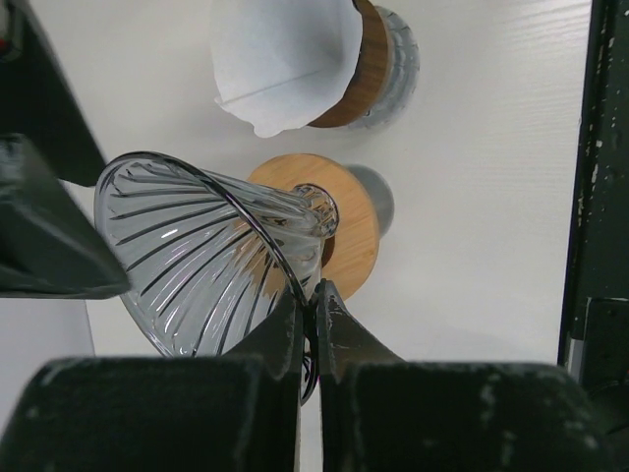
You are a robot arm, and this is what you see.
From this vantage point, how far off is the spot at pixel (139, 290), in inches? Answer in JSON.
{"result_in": 6.9}
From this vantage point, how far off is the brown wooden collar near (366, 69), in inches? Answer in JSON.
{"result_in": 10.9}
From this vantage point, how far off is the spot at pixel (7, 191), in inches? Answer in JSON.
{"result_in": 3.5}
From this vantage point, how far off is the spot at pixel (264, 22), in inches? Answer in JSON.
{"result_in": 10.1}
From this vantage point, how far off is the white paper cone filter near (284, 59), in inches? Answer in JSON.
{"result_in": 10.9}
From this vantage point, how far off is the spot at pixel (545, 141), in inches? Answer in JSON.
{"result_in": 13.0}
